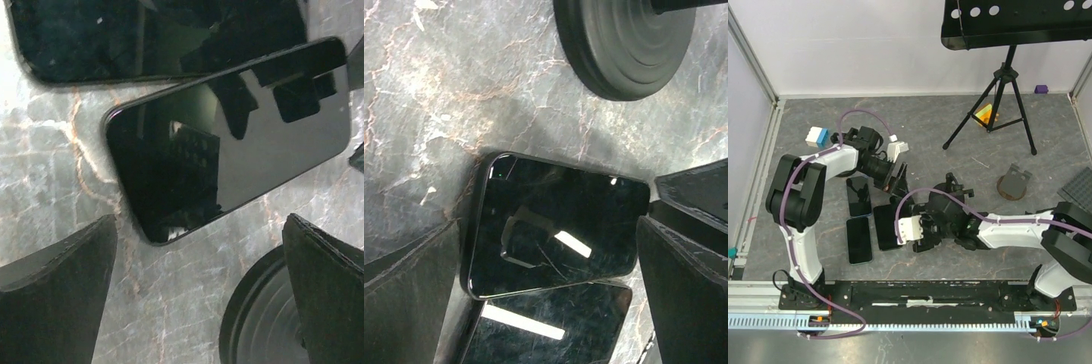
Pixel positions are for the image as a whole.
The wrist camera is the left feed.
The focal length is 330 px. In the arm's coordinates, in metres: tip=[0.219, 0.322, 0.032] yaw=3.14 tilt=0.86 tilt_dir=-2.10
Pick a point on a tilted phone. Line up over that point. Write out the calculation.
Tilted phone: pixel (227, 140)
Where the gripper would land: (183, 212)
Offset right in the image ~ 0.023 m
Offset up in the image ~ 0.035 m
Image right, in the arm's axes = (cos(yaw), sin(yaw)) = (cos(3.14), sin(3.14)) = (-1.000, 0.002)
Image up, in the arm's axes = (-sin(yaw), cos(yaw)) = (-0.002, -1.000)
Move = offset right * image right + offset up * image up = 0.023 * (-1.000, 0.002) + 0.035 * (-0.002, -1.000) = (-0.023, -0.035) m
Target = tip + move = (0.219, 0.322) + (-0.023, -0.035) = (0.196, 0.287) m
Length of the move = sqrt((-0.023)**2 + (-0.035)**2) = 0.042 m
Lined up already (within 0.02 m)? 0.042 >= 0.02, so no
